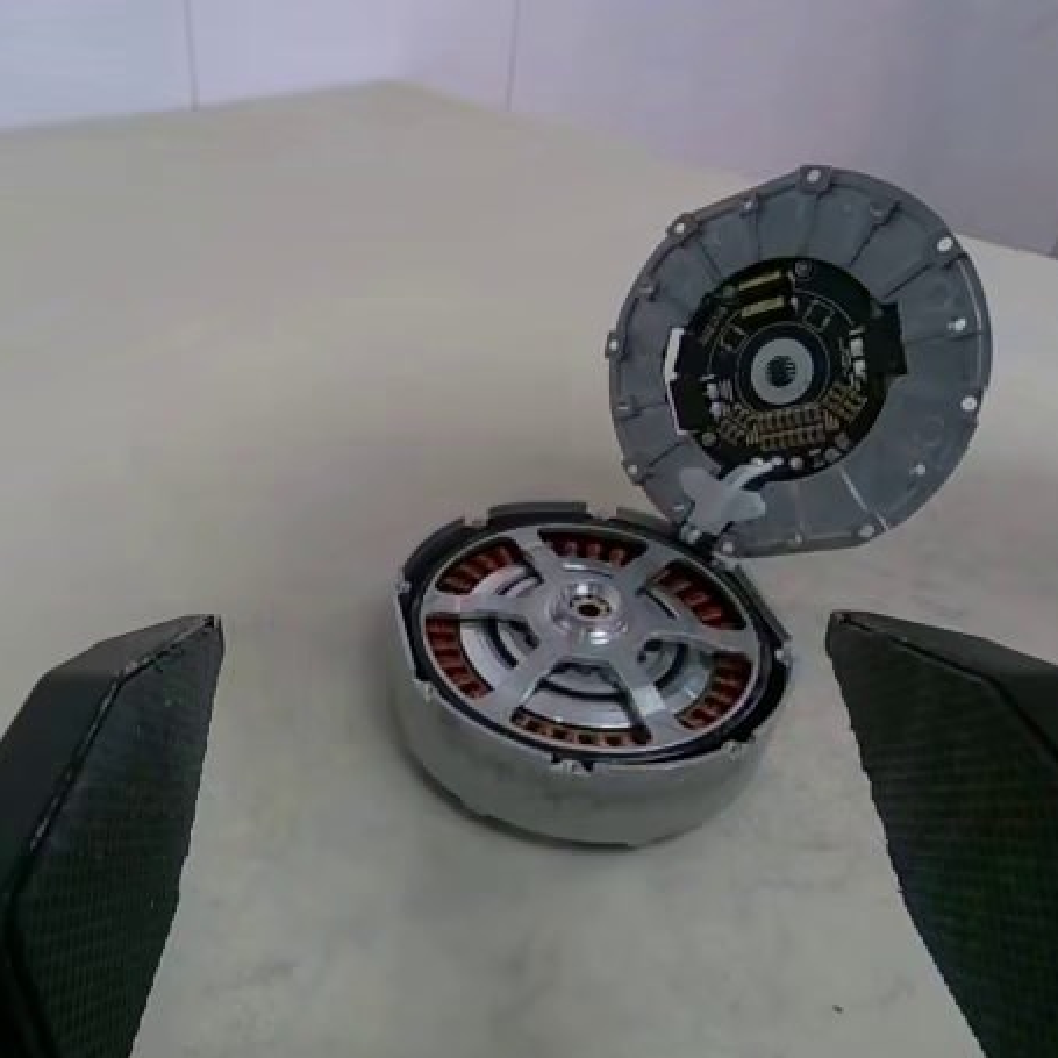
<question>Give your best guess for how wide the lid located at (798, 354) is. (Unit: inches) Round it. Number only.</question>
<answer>3</answer>
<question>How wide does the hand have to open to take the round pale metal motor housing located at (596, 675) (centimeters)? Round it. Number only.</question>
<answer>8</answer>
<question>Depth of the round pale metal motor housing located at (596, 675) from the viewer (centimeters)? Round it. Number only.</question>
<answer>19</answer>
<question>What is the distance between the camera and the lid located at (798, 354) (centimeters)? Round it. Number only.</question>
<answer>19</answer>
